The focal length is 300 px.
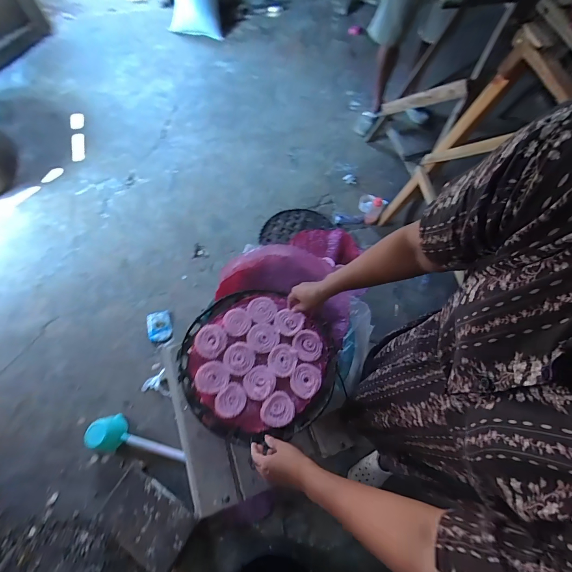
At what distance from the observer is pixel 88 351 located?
1.29 meters

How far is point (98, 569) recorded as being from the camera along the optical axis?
1116 millimetres

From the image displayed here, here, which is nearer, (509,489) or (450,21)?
(509,489)

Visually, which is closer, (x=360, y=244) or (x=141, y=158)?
(x=360, y=244)

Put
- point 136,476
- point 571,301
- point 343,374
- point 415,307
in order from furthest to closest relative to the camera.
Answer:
point 415,307 > point 136,476 > point 343,374 > point 571,301

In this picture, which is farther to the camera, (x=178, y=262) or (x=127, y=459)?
(x=178, y=262)

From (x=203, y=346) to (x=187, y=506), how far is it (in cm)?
69.5

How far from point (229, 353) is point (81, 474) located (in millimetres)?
962

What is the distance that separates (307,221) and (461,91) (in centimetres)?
81.3

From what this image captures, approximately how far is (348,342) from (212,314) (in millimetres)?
393

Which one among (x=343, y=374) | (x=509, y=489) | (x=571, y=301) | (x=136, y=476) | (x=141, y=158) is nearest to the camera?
(x=571, y=301)

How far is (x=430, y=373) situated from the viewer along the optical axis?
0.50m

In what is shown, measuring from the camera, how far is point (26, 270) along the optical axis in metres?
1.51

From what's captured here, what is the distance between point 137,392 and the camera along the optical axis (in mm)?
1308

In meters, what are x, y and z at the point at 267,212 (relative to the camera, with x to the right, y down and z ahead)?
(-0.097, -0.387, 1.602)

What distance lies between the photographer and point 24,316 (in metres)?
1.40

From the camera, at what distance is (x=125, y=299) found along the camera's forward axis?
141.9 centimetres

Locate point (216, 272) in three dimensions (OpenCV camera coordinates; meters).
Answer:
(-0.344, -0.067, 1.495)

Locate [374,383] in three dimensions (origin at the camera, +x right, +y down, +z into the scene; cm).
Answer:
(20.1, 22.3, 69.1)

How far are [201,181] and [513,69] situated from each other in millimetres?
1355

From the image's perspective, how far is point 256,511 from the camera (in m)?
1.18

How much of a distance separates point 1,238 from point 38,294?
2.018ft

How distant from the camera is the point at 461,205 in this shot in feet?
1.05
